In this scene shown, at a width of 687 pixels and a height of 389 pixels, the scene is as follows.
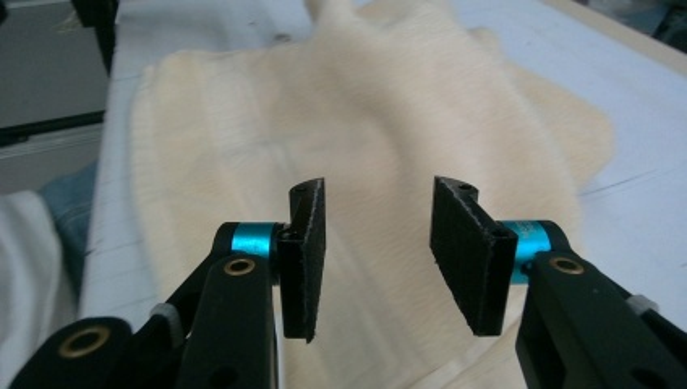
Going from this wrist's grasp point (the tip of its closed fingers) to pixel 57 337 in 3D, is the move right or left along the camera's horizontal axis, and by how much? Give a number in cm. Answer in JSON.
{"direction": "left", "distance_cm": 5.2}

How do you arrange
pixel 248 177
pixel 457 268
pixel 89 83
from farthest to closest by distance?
pixel 89 83 → pixel 248 177 → pixel 457 268

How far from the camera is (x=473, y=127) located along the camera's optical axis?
0.21m

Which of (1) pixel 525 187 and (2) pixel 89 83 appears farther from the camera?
(2) pixel 89 83

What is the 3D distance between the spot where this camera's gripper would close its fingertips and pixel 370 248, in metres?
0.09

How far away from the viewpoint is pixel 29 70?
4.982ft

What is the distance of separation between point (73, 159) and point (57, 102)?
37.0 cm

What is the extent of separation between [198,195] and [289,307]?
0.573 ft

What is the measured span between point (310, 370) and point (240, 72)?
0.900 feet

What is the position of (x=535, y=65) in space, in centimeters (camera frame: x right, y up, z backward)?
(18.6, 12.4, -33.9)

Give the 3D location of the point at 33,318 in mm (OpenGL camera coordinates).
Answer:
(-204, -82, -231)

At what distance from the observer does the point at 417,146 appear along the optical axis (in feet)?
0.68

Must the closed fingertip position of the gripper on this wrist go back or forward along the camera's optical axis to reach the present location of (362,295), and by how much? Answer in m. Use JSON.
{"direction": "forward", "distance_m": 0.069}

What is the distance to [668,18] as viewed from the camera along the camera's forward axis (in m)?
1.23

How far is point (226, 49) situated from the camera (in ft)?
1.19

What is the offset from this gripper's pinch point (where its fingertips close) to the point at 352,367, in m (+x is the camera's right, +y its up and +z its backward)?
(-0.005, -0.072, -0.047)

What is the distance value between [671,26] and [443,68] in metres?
1.56

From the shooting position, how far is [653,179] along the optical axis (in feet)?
0.78

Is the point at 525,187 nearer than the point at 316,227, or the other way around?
the point at 316,227

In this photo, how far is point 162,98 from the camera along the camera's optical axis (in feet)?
1.00

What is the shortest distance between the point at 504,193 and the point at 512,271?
14.1 centimetres

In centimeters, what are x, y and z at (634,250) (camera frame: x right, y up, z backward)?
(16.5, -3.2, -19.8)

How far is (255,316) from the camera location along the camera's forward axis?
55mm

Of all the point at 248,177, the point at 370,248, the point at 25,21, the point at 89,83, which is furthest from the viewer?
the point at 25,21

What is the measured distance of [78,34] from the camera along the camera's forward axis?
175.7 centimetres

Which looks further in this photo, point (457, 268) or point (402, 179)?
point (402, 179)

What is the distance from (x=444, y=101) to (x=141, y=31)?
0.36 meters
